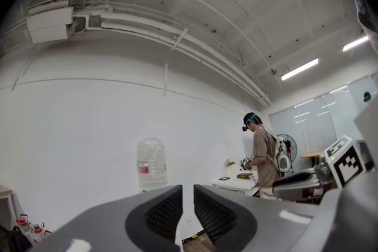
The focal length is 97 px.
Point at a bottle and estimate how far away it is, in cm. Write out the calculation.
Position in the image: (153, 165)
Endpoints: (137, 165), (166, 162)
Span in the image = sqrt((166 - 137)^2 + (165 - 162)^2) = 29 px
Physical span: about 25.0 cm
Depth = focal length * physical span / span in the image = 97 * 25.0 / 29 = 83.6 cm
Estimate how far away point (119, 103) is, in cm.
92.4
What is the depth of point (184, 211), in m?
1.026
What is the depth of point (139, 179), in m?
0.756
